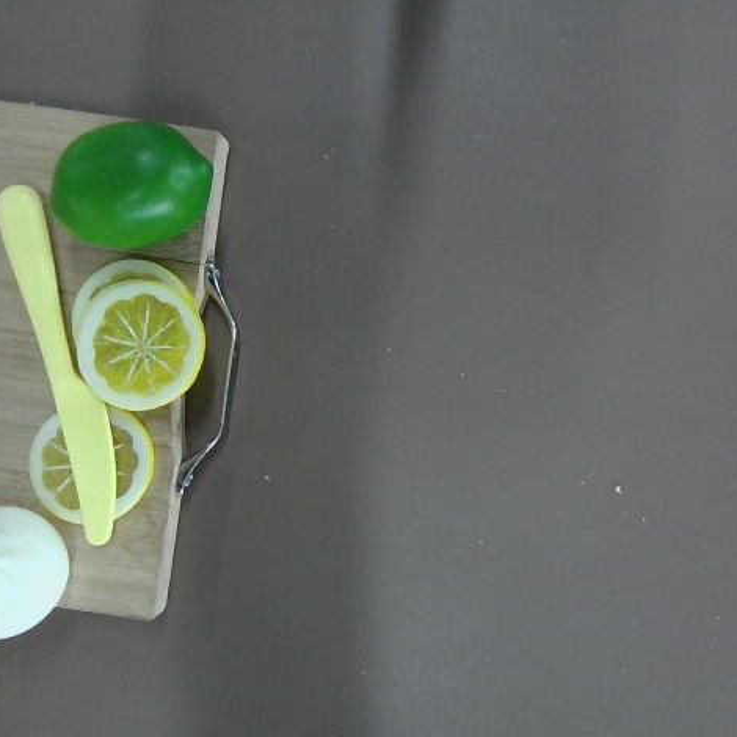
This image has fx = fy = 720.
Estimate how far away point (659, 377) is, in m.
0.37
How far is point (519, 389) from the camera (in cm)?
36.6
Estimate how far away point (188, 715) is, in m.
0.37
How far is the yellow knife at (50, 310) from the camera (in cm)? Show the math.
Physical size ≈ 16.9 cm
Edges: (15, 185), (112, 530)
Size in pixels = √((112 - 15)² + (530 - 185)²) = 358 px
Depth = focal length · physical size / size in pixels = 720 · 16.9 / 358 = 34.0 cm
